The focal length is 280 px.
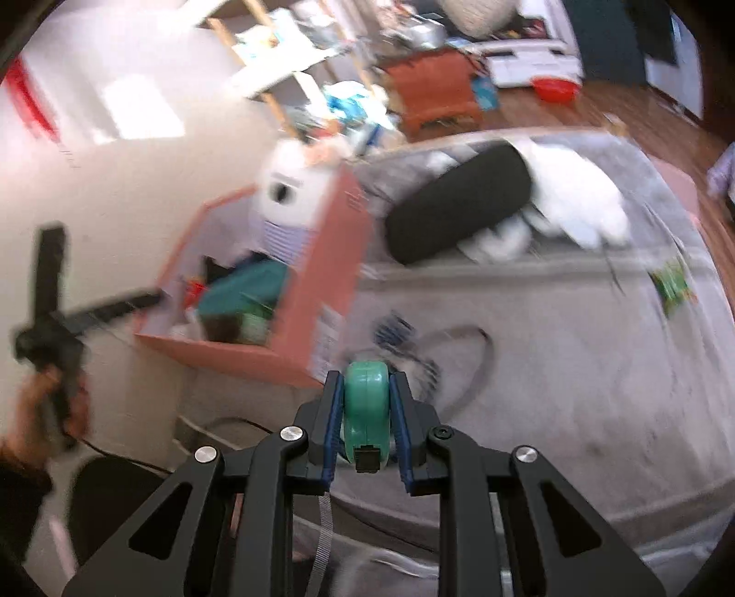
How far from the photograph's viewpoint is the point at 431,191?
0.330 meters

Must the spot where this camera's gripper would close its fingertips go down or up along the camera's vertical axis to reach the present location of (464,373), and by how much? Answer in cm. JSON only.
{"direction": "down", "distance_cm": 3.6}

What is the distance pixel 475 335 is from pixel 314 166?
280 millimetres

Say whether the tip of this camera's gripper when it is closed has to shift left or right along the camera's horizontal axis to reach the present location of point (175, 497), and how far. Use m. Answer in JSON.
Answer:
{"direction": "left", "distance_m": 0.048}

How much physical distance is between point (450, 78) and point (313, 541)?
170.3 centimetres

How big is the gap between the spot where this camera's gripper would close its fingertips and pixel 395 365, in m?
0.188

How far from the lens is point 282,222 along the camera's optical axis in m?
0.364

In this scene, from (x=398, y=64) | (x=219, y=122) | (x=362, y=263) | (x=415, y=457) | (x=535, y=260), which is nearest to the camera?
(x=415, y=457)

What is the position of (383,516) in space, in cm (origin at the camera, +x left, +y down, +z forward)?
(-2.2, 20.9, 21.8)

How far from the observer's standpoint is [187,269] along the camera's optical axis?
0.464 metres

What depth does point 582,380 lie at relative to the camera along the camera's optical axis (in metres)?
0.208

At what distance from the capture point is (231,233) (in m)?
0.553

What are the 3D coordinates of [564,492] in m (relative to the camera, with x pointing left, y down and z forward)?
(-0.051, 0.048, 0.045)

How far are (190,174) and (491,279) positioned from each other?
0.591 m

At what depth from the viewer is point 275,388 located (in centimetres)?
35.5

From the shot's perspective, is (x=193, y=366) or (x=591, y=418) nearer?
(x=591, y=418)

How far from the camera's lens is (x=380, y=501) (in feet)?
0.753

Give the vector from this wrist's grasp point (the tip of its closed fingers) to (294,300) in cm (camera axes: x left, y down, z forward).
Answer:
(6.5, -4.0, 13.9)

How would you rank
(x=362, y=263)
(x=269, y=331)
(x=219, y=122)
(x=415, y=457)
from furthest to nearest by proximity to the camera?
(x=219, y=122), (x=362, y=263), (x=269, y=331), (x=415, y=457)

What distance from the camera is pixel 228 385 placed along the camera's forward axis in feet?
1.256

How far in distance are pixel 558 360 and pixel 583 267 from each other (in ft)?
0.418

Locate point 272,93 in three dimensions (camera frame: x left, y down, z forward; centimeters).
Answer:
(25.3, -59.9, 61.3)

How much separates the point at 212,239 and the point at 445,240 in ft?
1.506

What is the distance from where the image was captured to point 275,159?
14.37 inches

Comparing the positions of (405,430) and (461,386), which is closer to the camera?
(405,430)

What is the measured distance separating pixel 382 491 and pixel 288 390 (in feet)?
0.580

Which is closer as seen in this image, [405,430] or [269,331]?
[405,430]
